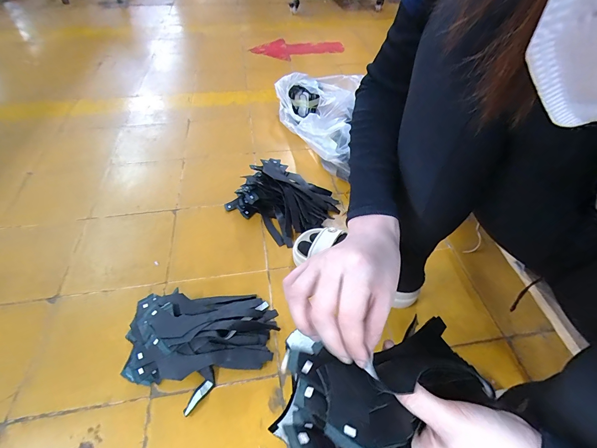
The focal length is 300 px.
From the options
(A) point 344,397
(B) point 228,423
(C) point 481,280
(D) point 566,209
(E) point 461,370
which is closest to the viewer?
(A) point 344,397

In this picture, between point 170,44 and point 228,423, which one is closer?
point 228,423

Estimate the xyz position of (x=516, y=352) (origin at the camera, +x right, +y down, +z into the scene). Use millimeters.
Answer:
(376, 221, 510)

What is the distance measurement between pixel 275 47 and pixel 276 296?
1.251 metres

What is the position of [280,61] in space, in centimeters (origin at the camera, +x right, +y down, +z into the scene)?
(-7.9, -71.5, 130.1)

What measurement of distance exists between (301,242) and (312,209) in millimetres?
116

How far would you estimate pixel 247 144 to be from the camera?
2.952ft

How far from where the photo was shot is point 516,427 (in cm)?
21.3

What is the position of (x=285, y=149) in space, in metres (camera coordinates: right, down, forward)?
(-0.040, -0.220, 0.876)

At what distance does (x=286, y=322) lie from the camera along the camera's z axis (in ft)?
1.747

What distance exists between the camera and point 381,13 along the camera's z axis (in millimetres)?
1679

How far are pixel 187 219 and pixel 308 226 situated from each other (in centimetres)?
27.7

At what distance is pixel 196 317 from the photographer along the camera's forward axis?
1.592 feet

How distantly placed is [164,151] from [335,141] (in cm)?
47.8

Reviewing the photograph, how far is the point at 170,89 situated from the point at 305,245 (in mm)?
903

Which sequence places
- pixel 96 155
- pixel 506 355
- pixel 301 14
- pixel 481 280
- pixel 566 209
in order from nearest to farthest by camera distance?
pixel 566 209 < pixel 506 355 < pixel 481 280 < pixel 96 155 < pixel 301 14

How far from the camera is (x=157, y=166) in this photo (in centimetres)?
79.8

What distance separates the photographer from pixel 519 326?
53.6 centimetres

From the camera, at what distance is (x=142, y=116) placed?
36.99 inches

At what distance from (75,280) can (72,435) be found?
0.266m

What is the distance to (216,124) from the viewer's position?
94.1cm

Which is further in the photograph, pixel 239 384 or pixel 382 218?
pixel 239 384

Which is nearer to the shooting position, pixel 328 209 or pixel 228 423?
pixel 228 423
